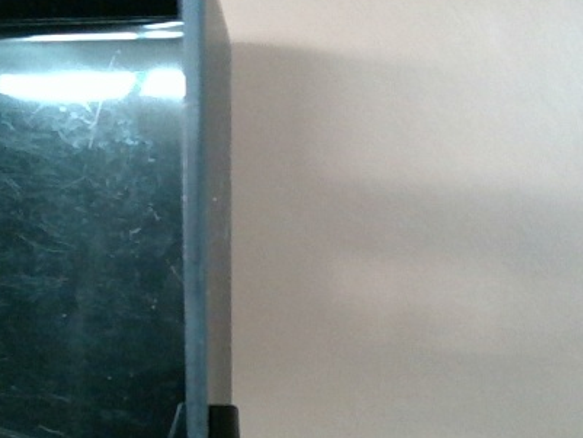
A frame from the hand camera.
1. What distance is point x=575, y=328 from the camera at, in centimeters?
About 26.1 cm
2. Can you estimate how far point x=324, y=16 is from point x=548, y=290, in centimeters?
About 15.3 cm
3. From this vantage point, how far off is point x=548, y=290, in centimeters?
About 25.6 cm
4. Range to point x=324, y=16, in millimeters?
About 222 mm
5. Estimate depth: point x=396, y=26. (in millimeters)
About 226 mm
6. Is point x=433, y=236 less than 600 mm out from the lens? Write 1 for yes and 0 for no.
1
